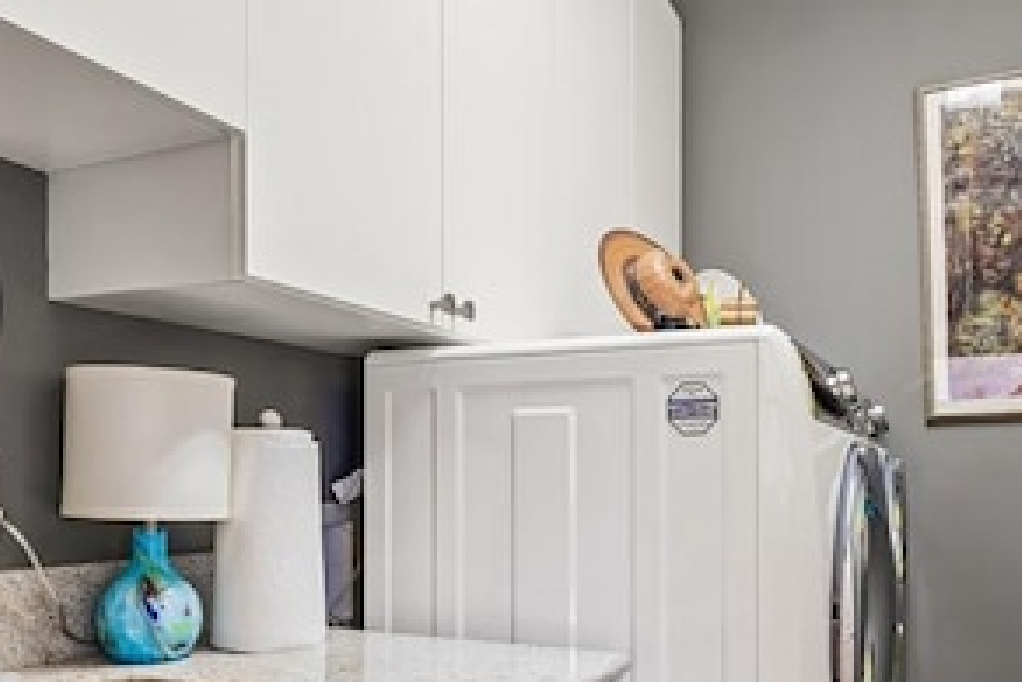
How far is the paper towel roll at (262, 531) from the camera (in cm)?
151.7
